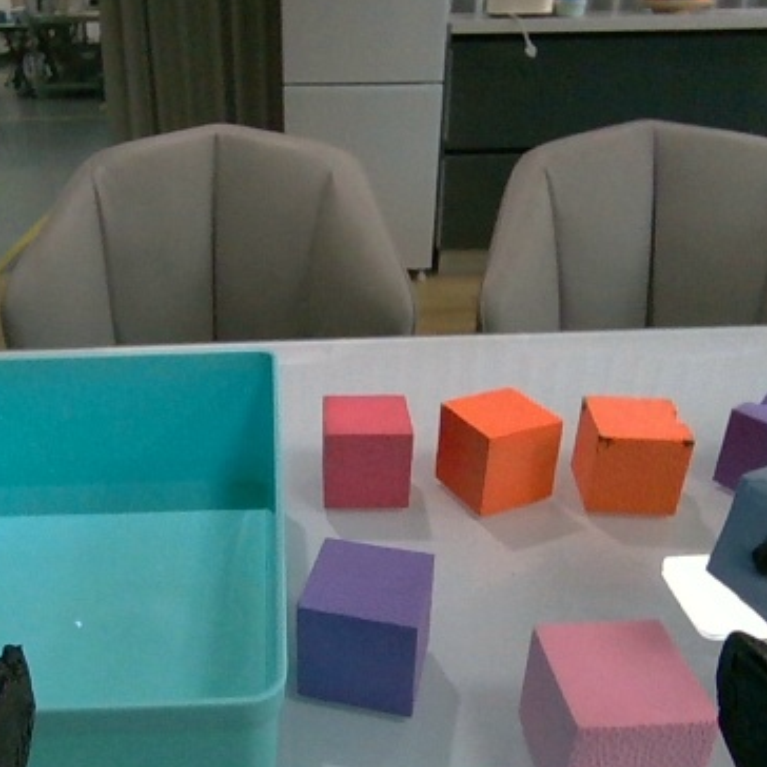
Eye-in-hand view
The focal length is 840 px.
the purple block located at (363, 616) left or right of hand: Right
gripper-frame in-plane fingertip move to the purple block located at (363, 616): Right by 32 mm, then down by 186 mm
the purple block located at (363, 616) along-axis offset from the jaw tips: 226 mm
